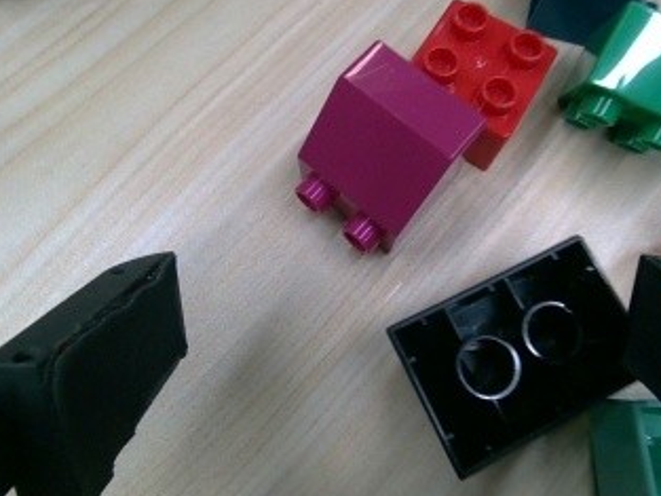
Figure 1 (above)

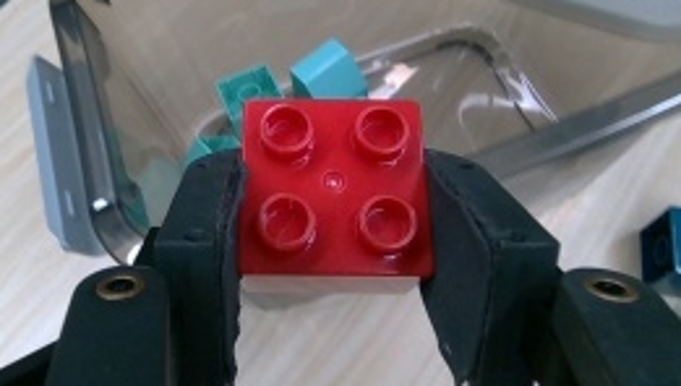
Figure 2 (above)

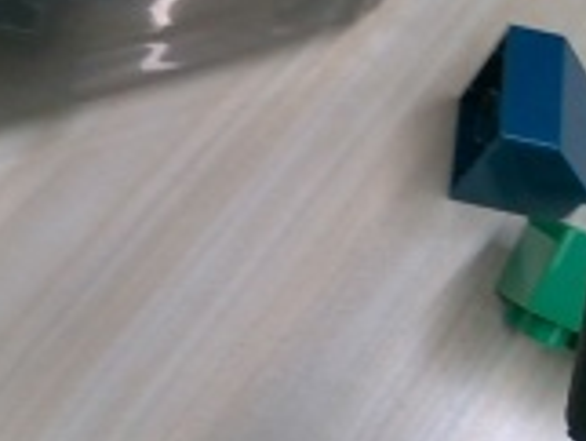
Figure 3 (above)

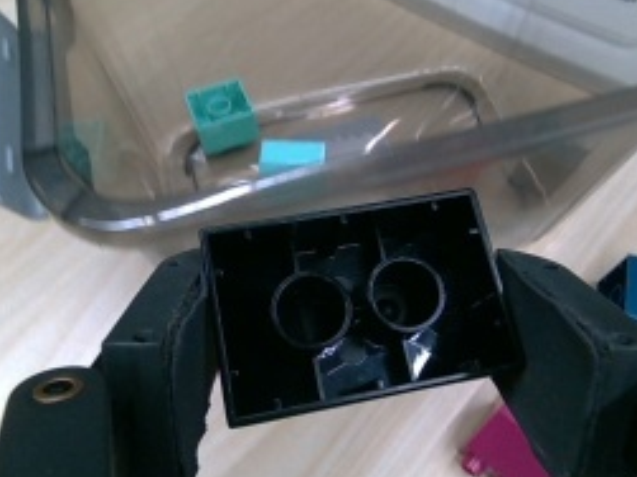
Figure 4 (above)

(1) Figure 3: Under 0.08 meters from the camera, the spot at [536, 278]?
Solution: No.
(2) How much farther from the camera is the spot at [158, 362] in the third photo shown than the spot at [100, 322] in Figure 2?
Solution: 0.118 meters.
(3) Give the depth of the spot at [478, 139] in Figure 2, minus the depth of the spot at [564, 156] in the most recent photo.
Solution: 0.124 meters.
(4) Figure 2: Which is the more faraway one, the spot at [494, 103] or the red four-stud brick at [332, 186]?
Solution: The spot at [494, 103].
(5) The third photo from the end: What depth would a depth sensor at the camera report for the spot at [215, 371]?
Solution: About 0.078 meters.
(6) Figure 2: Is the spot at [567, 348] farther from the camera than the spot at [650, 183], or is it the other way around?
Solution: The spot at [650, 183].
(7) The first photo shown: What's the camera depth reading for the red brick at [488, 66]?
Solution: About 0.116 meters.
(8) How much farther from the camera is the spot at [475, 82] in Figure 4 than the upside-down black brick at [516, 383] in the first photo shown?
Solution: 0.247 meters.
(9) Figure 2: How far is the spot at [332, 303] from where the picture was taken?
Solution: About 0.286 meters.
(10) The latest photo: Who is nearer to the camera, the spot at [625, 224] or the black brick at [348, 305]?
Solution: The black brick at [348, 305].
